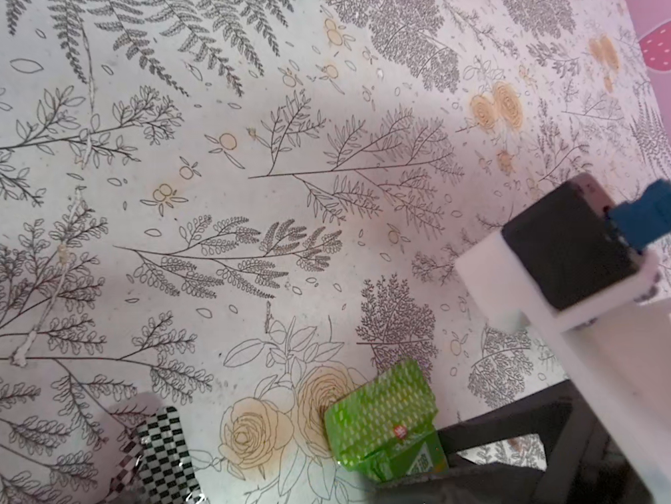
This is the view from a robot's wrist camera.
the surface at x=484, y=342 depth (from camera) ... 0.271 m.
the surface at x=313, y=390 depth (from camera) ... 0.195 m.
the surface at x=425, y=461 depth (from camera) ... 0.209 m.
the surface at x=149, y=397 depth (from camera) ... 0.155 m.
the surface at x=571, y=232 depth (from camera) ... 0.142 m.
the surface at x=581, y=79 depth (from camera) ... 0.490 m.
